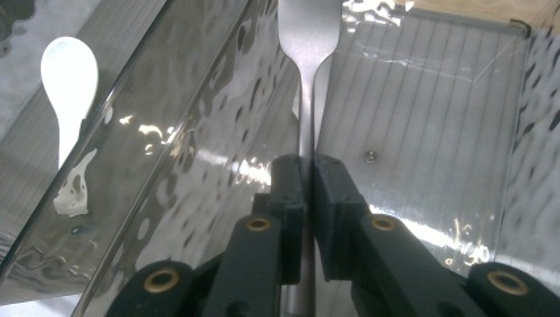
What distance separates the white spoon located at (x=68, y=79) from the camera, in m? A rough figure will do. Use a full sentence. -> In camera coordinates, the white spoon located at (x=68, y=79) has a depth of 0.21 metres.
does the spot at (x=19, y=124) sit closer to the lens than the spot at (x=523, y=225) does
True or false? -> false
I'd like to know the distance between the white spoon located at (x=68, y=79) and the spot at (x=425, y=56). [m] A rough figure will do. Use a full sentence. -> The vector from the white spoon located at (x=68, y=79) to the spot at (x=425, y=56) has a length of 0.25 metres.
